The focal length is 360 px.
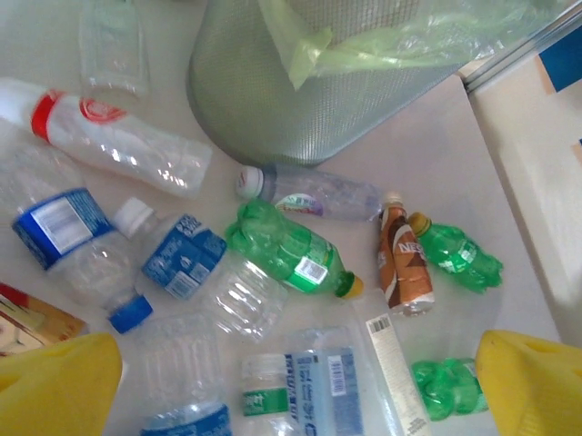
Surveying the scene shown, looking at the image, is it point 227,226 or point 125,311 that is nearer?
point 125,311

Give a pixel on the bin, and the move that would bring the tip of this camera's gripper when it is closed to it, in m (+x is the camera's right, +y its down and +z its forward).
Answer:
(346,91), offset (0.043, -0.138, 0.198)

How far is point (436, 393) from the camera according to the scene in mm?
376

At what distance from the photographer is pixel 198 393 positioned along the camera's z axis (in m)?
0.26

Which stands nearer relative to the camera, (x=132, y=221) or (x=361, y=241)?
(x=132, y=221)

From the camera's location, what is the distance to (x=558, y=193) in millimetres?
708

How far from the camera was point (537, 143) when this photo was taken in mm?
744

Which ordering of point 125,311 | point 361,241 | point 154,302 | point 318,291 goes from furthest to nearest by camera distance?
point 361,241, point 318,291, point 154,302, point 125,311

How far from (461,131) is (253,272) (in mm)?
596

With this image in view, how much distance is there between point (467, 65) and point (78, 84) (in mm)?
803

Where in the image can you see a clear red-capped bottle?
(118,150)

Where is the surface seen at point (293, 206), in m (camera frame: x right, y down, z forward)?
(0.002, -0.012, 0.382)

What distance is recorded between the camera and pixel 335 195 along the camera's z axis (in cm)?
41.0

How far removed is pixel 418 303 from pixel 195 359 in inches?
10.12

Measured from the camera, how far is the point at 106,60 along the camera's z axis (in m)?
0.32

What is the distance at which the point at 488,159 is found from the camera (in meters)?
0.74

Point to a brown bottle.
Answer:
[403, 263]

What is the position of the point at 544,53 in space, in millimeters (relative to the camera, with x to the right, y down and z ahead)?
(526, -343, 737)

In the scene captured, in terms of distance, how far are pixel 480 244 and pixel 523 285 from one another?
0.392 feet

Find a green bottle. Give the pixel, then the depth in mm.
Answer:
(291, 250), 343 mm

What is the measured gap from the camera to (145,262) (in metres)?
0.28
